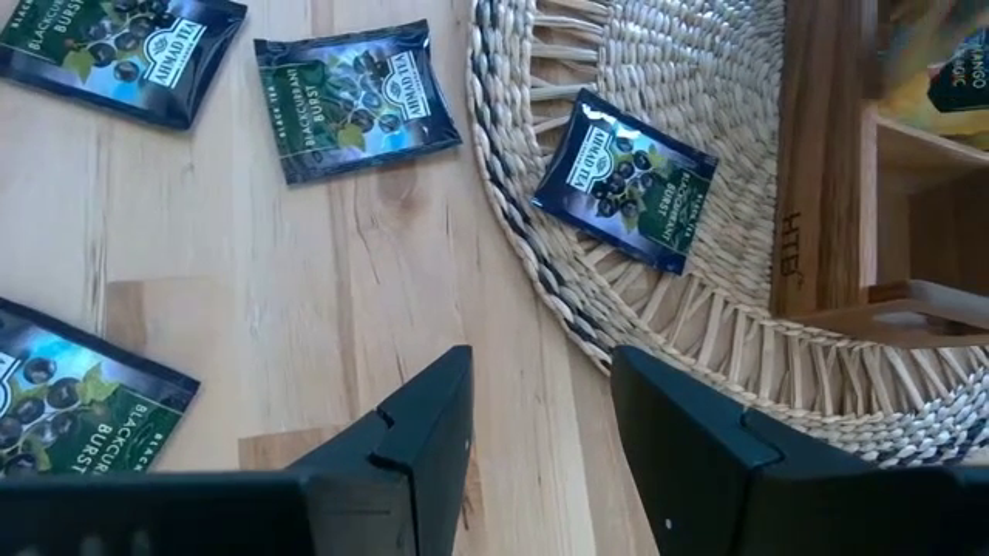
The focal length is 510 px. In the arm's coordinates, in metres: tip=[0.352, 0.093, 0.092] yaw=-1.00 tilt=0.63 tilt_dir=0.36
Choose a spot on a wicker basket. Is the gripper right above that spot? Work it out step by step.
Wicker basket: pixel (677, 59)
Going straight down, the gripper lands at: (493, 386)
Error right in the image ≈ 0.093 m
Error up in the image ≈ 0.166 m
Image right, in the arm's axes = (cos(yaw), sin(yaw)) = (cos(-1.00), sin(-1.00)) = (0.540, -0.841)
Image up, in the arm's axes = (-sin(yaw), cos(yaw)) = (0.841, 0.540)
Move = error right × image right + error up × image up = 0.093 × (0.540, -0.841) + 0.166 × (0.841, 0.540) = (0.190, 0.011) m
Goal = tip + move = (0.352, 0.093) + (0.190, 0.011) = (0.542, 0.104) m
Distance to move = √(0.190² + 0.011²) = 0.190 m
Lined up (within 0.02 m)? 0.190 ≥ 0.02, so no
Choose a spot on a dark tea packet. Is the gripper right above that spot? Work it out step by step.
Dark tea packet: pixel (359, 113)
Going straight down, the gripper lands at: (493, 386)
Error right in the image ≈ -0.060 m
Error up in the image ≈ 0.112 m
Image right, in the arm's axes = (cos(yaw), sin(yaw)) = (cos(-1.00), sin(-1.00)) = (0.540, -0.841)
Image up, in the arm's axes = (-sin(yaw), cos(yaw)) = (0.841, 0.540)
Move = error right × image right + error up × image up = -0.060 × (0.540, -0.841) + 0.112 × (0.841, 0.540) = (0.062, 0.111) m
Goal = tip + move = (0.352, 0.093) + (0.062, 0.111) = (0.414, 0.204) m
Distance to move = √(0.062² + 0.111²) = 0.127 m
Lined up (within 0.02 m)? 0.127 ≥ 0.02, so no
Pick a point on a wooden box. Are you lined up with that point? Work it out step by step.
Wooden box: pixel (915, 193)
Going straight down, the gripper lands at: (493, 386)
Error right in the image ≈ 0.212 m
Error up in the image ≈ 0.097 m
Image right, in the arm's axes = (cos(yaw), sin(yaw)) = (cos(-1.00), sin(-1.00)) = (0.540, -0.841)
Image up, in the arm's axes = (-sin(yaw), cos(yaw)) = (0.841, 0.540)
Move = error right × image right + error up × image up = 0.212 × (0.540, -0.841) + 0.097 × (0.841, 0.540) = (0.196, -0.126) m
Goal = tip + move = (0.352, 0.093) + (0.196, -0.126) = (0.548, -0.033) m
Distance to move = √(0.196² + (-0.126)²) = 0.233 m
Lined up (within 0.02 m)? 0.233 ≥ 0.02, so no
